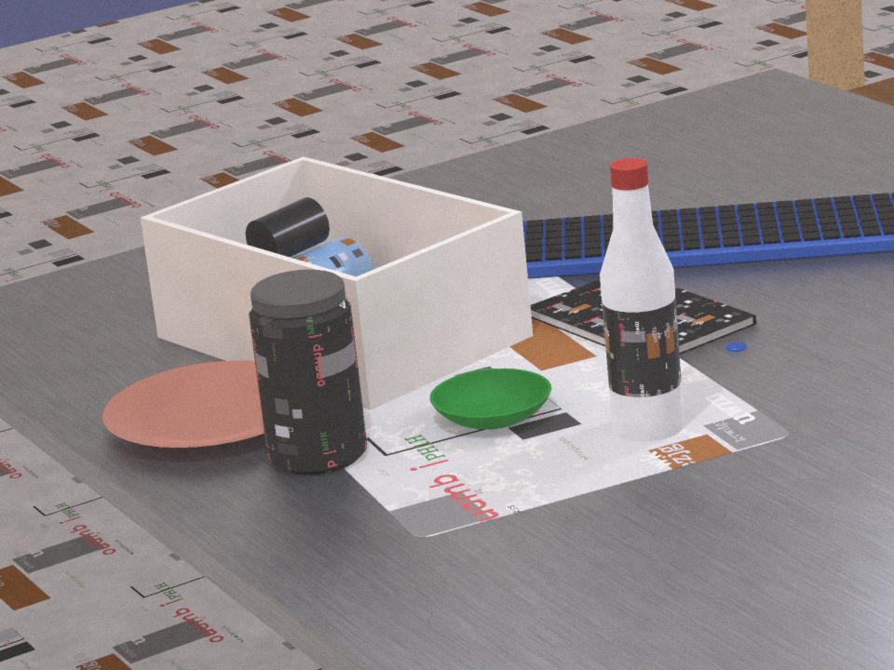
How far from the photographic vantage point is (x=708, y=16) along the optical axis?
262.25 inches

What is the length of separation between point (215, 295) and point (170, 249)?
6.7cm

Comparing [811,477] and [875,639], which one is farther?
[811,477]

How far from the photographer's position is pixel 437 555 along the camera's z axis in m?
2.112

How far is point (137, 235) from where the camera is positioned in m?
5.566

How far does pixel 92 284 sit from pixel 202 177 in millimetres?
3149

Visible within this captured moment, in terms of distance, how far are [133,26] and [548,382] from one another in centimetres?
490.2

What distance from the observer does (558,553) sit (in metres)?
2.095

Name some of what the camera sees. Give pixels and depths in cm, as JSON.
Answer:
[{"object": "keyboard", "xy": [722, 234], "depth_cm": 265.9}, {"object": "jar", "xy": [307, 371], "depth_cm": 223.0}]

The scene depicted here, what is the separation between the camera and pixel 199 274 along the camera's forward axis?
2.508 meters

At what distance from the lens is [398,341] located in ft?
7.840

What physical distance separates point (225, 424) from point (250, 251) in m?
0.165

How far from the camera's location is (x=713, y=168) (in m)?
2.892

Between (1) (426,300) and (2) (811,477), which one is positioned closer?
(2) (811,477)

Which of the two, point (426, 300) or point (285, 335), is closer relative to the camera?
point (285, 335)

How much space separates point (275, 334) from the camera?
7.291 ft

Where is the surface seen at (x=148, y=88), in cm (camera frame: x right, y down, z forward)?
(-70.8, -58.4, 654.4)

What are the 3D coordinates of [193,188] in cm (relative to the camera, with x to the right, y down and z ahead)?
(-53.5, -30.9, 581.4)
